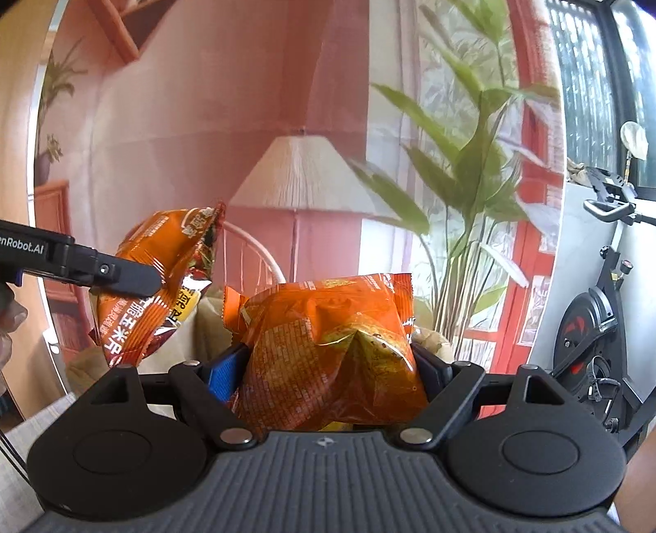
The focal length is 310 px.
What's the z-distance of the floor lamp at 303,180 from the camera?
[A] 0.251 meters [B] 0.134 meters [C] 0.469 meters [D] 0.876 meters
C
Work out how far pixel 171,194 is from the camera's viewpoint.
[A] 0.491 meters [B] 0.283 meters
A
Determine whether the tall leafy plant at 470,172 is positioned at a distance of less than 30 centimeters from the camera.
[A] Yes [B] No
B
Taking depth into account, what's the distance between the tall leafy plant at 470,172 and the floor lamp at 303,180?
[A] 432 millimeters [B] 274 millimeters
B
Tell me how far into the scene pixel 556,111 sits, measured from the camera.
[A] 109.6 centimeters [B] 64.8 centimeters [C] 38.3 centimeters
C
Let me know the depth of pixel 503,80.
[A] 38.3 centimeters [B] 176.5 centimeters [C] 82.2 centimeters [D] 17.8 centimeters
A
